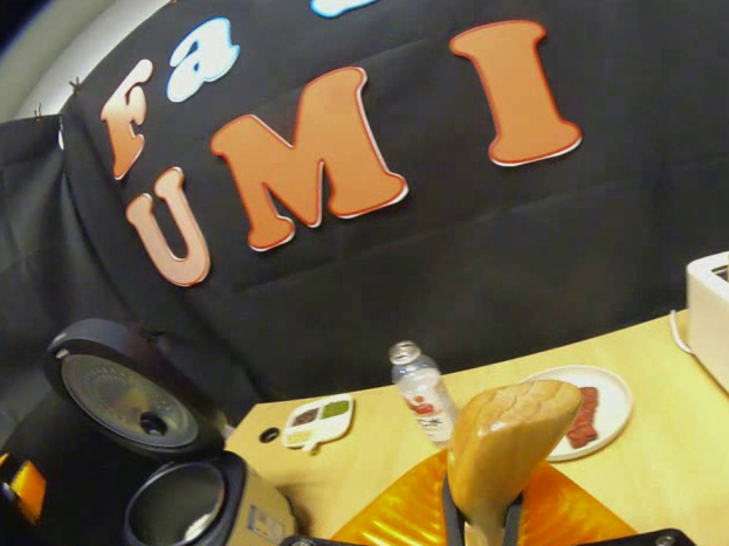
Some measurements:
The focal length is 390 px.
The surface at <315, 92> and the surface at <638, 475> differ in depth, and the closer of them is the surface at <638, 475>.
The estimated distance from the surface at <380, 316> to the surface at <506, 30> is 64.6 cm.
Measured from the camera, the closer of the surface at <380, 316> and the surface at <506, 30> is the surface at <506, 30>.
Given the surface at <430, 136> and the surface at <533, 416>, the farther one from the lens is the surface at <430, 136>.
